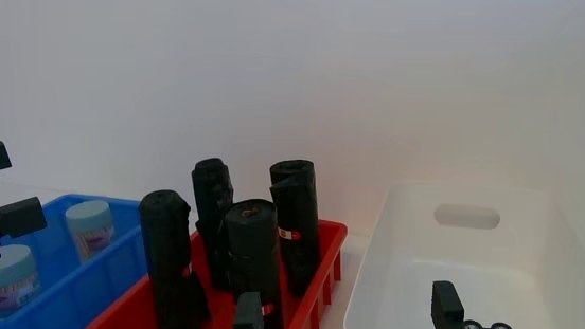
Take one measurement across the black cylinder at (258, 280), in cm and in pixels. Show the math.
Actual size ≈ 4.1 cm
Edge pixels: (232, 283), (279, 279)
Apparent size = √((279 - 232)² + (283 - 279)²) = 47 px
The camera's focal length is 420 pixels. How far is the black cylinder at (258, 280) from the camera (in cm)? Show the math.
Depth = focal length · actual size / apparent size = 420 · 4.1 / 47 = 36.6 cm
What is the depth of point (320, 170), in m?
0.606
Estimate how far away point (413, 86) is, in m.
0.523
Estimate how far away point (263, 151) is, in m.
0.621
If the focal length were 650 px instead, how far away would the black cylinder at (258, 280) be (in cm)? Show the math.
Depth = focal length · actual size / apparent size = 650 · 4.1 / 47 = 56.7 cm
